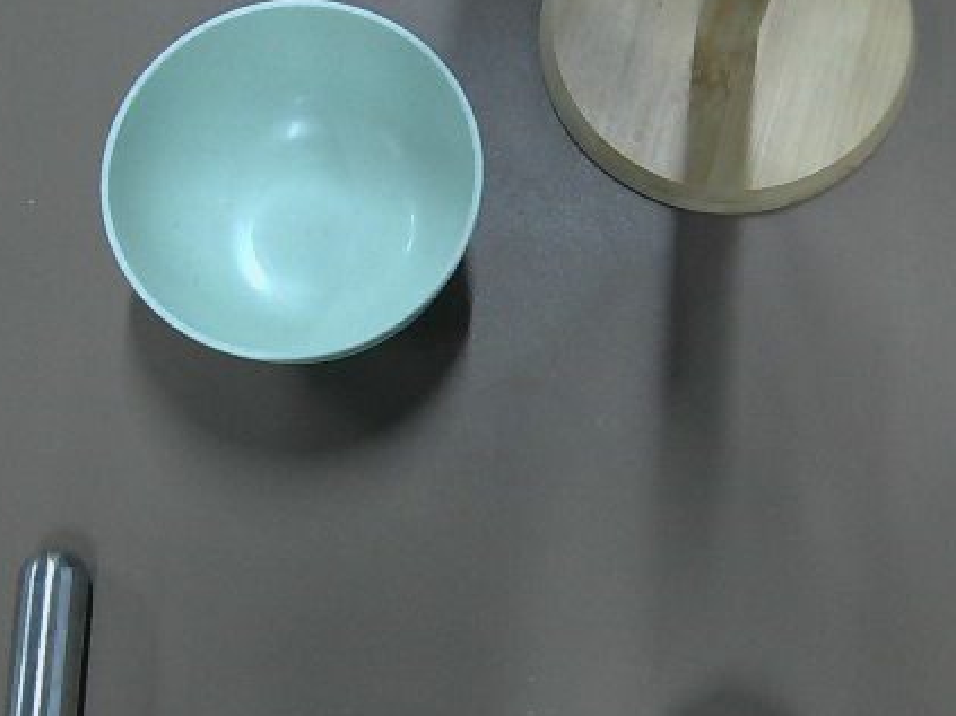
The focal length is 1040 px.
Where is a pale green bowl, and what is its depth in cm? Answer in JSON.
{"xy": [294, 156], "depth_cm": 41.9}
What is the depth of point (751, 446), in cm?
40.0
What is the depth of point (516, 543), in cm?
39.7
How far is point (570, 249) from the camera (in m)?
0.417
